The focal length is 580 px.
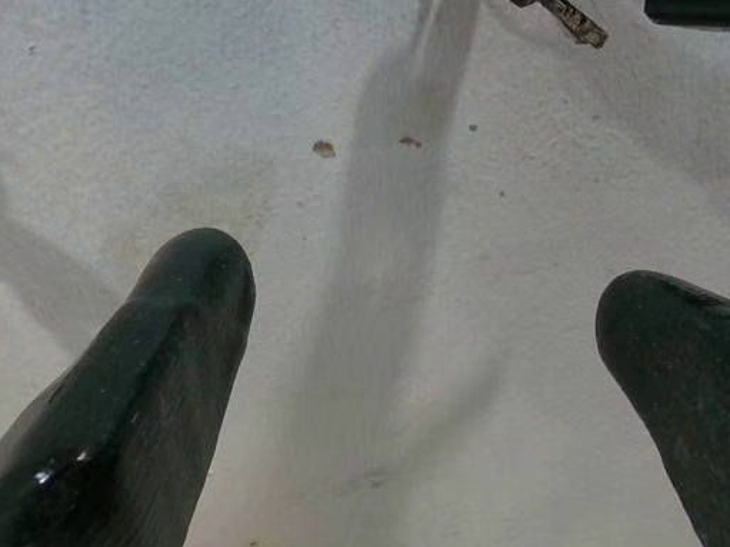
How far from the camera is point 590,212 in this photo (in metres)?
0.26

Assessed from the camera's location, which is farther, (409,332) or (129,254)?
(409,332)

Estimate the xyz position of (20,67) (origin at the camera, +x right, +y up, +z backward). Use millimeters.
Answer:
(-121, 73, -203)

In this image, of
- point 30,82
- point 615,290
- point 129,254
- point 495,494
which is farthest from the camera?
point 495,494

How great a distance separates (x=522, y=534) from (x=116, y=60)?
34.6cm

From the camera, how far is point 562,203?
0.850 feet

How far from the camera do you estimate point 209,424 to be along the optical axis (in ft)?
0.27

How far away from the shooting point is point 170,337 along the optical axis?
0.07 m

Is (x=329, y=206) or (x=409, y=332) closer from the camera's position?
(x=329, y=206)

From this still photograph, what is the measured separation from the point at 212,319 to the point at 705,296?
7.1 cm

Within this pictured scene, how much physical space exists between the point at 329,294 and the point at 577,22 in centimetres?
15.2

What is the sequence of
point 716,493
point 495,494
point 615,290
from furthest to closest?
point 495,494, point 615,290, point 716,493

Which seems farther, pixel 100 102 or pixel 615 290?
pixel 100 102

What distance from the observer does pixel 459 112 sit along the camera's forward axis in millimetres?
234

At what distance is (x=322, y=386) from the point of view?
0.29 metres

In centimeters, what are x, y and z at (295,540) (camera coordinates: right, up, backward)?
(-4.0, -15.2, -33.5)

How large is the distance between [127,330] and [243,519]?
0.932 feet

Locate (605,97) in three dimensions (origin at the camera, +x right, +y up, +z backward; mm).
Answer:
(102, 75, -238)

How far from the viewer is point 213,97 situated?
0.22 meters

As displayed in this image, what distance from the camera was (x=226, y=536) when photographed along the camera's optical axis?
0.32 meters

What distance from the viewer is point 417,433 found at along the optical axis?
1.033ft

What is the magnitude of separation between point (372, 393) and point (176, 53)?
18.2 cm

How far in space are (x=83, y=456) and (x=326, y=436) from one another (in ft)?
0.85
